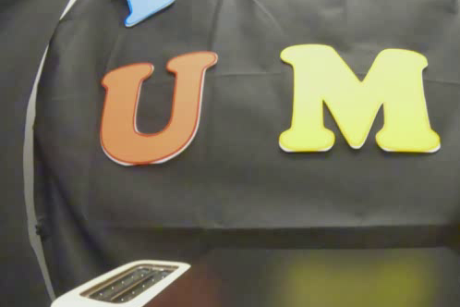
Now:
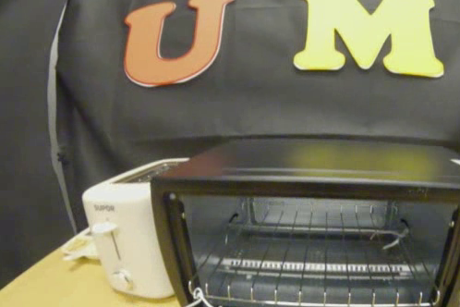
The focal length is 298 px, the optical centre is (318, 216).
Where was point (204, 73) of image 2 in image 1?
[183, 153]
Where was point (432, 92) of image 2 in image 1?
[428, 168]
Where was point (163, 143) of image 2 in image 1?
[143, 232]
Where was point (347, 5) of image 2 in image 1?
[336, 70]
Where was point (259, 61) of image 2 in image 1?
[241, 139]
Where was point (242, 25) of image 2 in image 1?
[223, 95]
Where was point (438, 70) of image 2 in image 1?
[434, 144]
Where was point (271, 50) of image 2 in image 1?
[254, 126]
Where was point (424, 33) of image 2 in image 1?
[418, 101]
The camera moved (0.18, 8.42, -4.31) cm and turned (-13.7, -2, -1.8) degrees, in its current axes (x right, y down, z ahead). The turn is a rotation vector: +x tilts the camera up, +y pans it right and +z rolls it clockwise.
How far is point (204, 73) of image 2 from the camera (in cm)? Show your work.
In image 1: (183, 153)
Lens distortion: too large to triangulate
Depth by eye: about 57.8 cm
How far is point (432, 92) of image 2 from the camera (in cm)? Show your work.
In image 1: (428, 168)
Lens distortion: too large to triangulate
Depth by eye: about 60.2 cm
